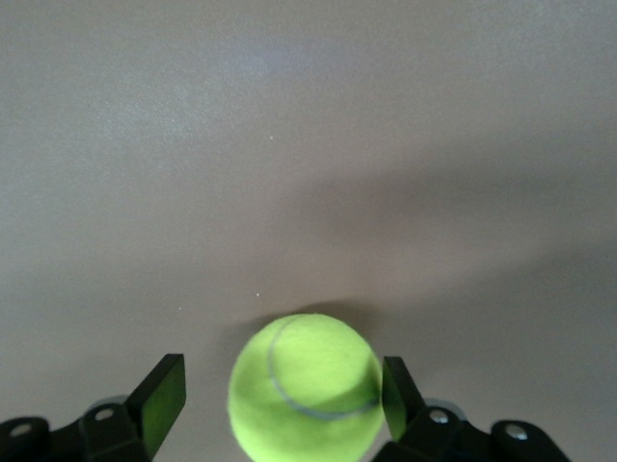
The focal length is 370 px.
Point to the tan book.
I can't find the tan book in this picture.
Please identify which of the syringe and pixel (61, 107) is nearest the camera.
I don't see any syringe in this image.
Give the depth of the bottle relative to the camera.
I'd need a view that shows the bottle, and this one doesn't.
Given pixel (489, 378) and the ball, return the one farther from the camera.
pixel (489, 378)
